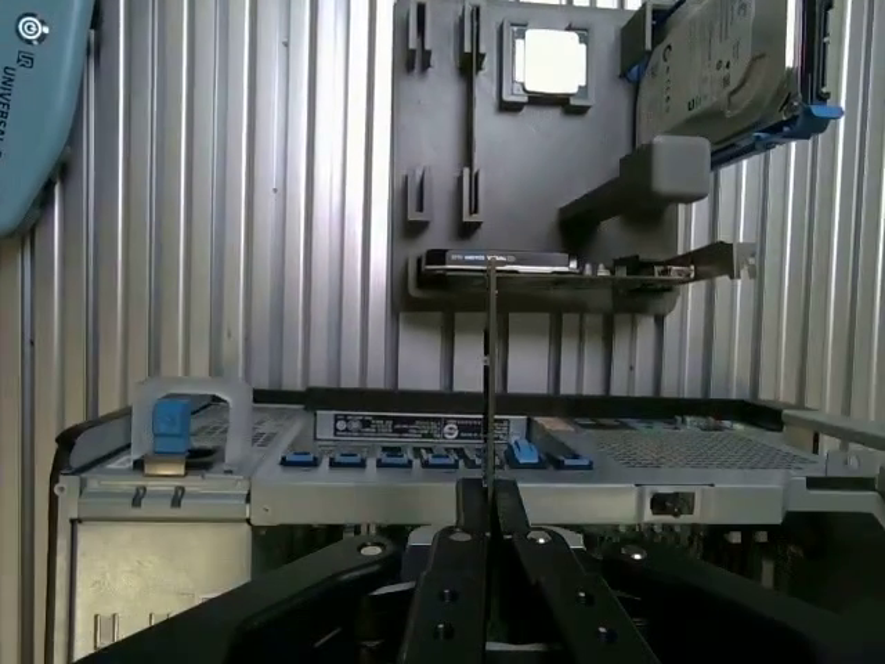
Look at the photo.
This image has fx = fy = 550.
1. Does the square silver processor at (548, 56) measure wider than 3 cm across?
Yes.
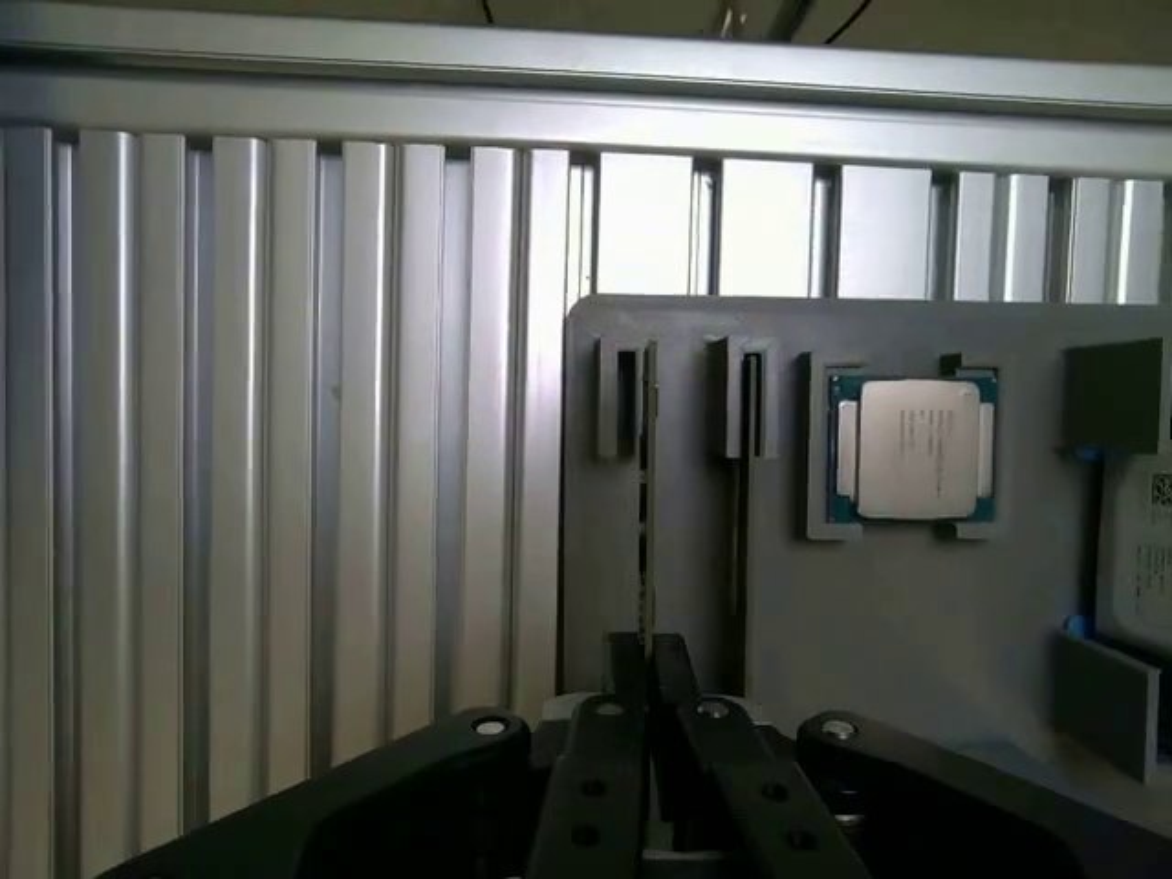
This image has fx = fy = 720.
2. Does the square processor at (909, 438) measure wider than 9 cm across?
No.
